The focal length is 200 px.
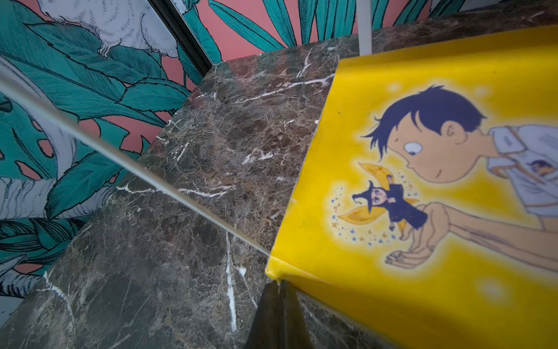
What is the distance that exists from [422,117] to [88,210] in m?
0.55

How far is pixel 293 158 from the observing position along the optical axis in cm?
22.2

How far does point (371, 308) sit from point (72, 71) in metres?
0.53

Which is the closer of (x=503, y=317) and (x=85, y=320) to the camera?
(x=503, y=317)

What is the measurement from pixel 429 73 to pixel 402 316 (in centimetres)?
11.7

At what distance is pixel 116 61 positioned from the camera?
1.281 ft

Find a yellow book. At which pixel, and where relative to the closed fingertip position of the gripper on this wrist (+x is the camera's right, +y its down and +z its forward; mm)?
(423, 151), offset (72, -64, 0)

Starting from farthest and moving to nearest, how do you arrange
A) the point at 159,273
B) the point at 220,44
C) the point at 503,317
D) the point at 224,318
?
the point at 220,44, the point at 159,273, the point at 224,318, the point at 503,317

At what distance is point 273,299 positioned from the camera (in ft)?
0.25

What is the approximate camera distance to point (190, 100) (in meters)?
0.44

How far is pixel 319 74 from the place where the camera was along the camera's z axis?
0.28 m

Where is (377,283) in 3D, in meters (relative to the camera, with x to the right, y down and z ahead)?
(0.042, 0.040, 0.080)

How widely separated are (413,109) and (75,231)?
0.57m

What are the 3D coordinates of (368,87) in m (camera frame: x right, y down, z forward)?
(0.058, -0.055, 0.124)

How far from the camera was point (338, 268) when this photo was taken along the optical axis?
0.09 m

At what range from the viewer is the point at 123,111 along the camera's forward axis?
413 millimetres

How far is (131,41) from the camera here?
1.325 ft
